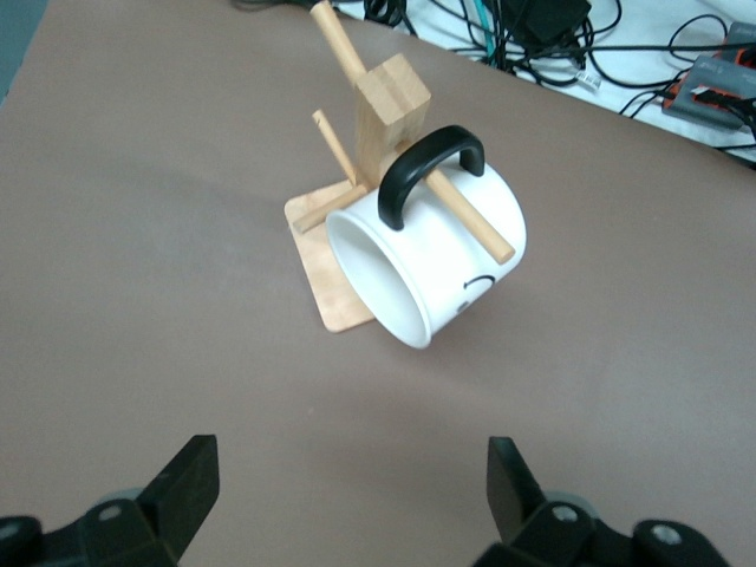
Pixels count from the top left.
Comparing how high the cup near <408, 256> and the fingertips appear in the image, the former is higher.
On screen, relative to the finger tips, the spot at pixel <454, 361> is higher.
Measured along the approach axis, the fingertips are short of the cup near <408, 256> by 7.7 cm.
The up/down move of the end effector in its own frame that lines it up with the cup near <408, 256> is 7.2 cm up.
